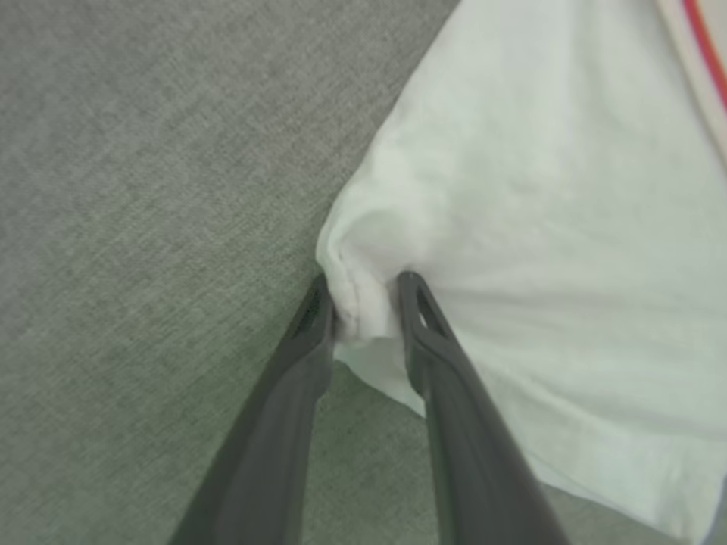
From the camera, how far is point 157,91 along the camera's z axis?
0.260 feet

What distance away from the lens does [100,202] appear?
0.275 ft

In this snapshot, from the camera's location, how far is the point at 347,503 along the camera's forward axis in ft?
0.336

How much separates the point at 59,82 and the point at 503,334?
12.2cm

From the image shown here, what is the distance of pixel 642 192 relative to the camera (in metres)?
0.087

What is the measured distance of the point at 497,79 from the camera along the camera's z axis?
0.267 ft

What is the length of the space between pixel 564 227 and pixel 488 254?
0.063 ft

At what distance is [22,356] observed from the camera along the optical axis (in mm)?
92

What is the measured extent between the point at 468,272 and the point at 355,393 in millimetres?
42

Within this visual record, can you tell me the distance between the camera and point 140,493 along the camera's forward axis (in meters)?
0.101

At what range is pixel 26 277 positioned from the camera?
0.287 ft

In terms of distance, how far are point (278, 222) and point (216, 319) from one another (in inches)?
1.12

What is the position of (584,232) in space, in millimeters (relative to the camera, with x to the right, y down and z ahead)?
(53, -10, 89)

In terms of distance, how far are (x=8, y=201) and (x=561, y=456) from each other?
15.6 cm

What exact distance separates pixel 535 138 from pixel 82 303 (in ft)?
0.381

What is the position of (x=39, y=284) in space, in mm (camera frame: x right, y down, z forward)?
(-81, 3, 88)

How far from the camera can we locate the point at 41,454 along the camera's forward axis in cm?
9.8

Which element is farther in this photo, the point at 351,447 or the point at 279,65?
the point at 351,447

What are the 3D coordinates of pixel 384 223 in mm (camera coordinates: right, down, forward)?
(5, -11, 85)
